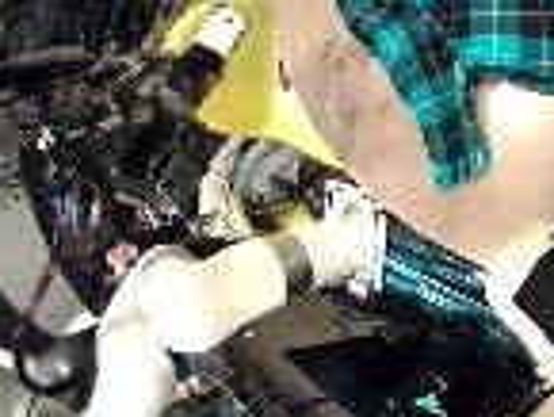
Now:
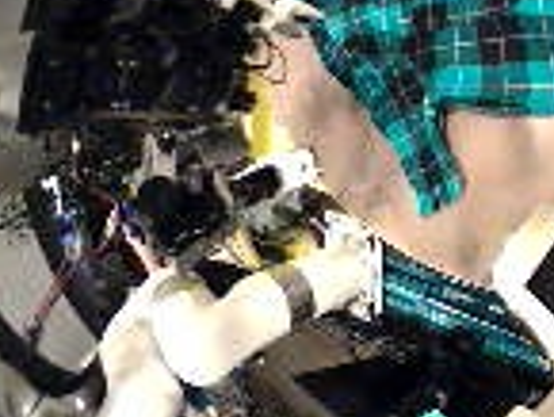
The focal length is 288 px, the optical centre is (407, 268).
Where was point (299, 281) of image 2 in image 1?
[298, 250]
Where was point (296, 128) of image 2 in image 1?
[304, 89]
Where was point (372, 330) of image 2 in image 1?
[369, 308]
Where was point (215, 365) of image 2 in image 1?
[204, 336]
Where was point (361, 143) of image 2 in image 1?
[377, 108]
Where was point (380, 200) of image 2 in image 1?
[393, 169]
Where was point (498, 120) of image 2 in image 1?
[532, 95]
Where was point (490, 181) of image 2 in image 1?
[517, 158]
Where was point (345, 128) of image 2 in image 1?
[361, 91]
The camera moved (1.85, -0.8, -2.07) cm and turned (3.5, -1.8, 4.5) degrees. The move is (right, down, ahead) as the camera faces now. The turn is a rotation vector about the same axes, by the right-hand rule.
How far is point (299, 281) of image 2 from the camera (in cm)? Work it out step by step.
In image 1: (298, 250)
Lens distortion: small
With the camera's turn undone = (298, 250) rotated by (-3.5, 1.8, -4.5) degrees = (308, 276)
Shift in x = 308 - 299 = 9 px, too small to triangulate
Depth by eye ~ 39.7 cm
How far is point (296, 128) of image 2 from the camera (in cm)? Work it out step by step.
In image 1: (304, 89)
Lens distortion: too large to triangulate
Depth by eye ~ 39.7 cm
